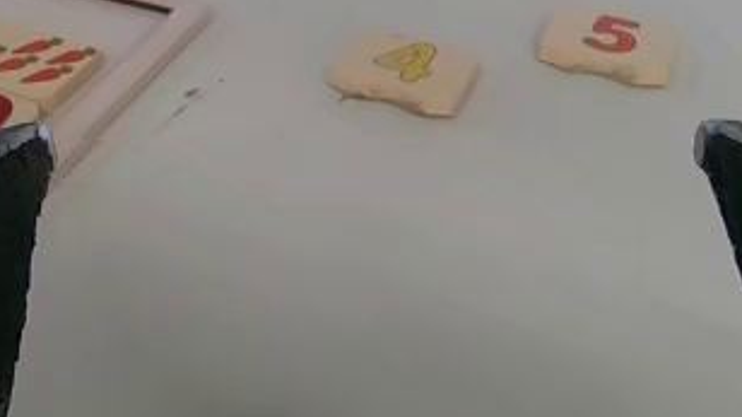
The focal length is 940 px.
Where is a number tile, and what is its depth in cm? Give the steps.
Location: (415, 75)
Edge pixels: (340, 55), (470, 89)
Apparent size = √((470 - 340)² + (89 - 55)²) = 134 px
Actual size ≈ 3.7 cm
Distance = focal length · actual size / apparent size = 940 · 3.7 / 134 = 26.0 cm
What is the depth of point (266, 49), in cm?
27.0
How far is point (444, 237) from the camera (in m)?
0.209
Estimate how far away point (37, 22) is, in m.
0.280
